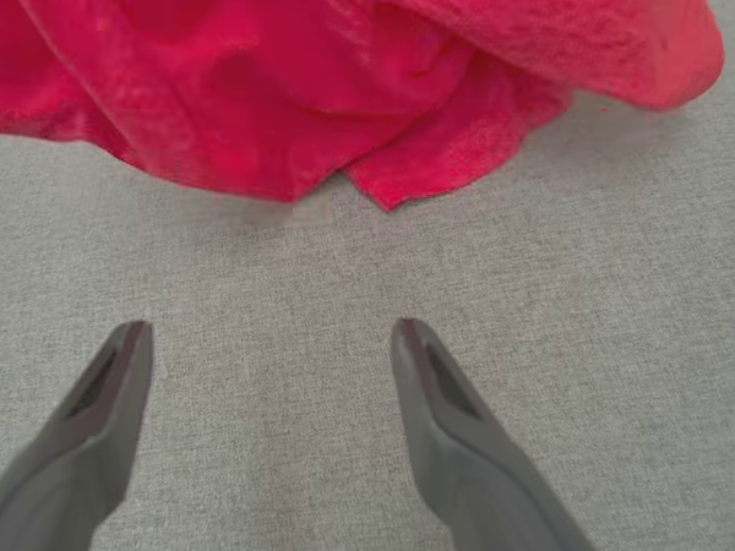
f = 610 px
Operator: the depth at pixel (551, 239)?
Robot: 23.4 cm
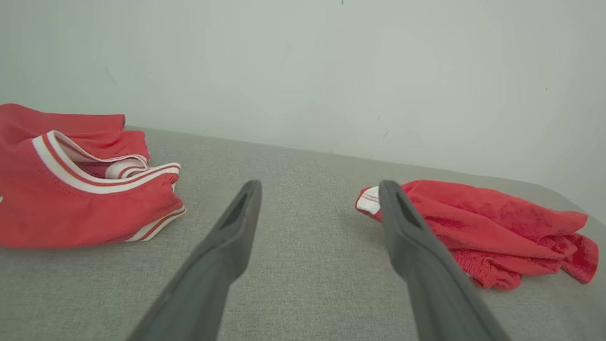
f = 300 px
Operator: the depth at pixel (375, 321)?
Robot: 24.4 cm
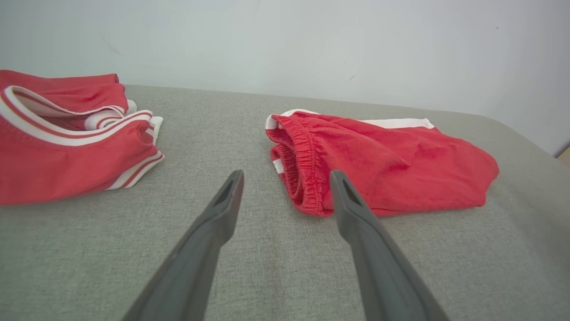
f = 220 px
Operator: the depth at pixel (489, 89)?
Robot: 68.6 cm
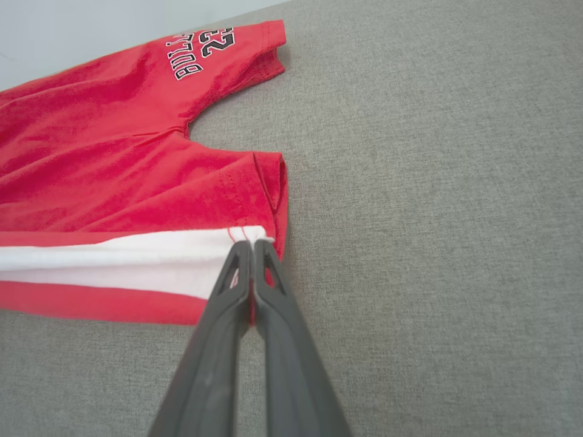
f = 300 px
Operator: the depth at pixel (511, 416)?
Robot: 12.3 cm
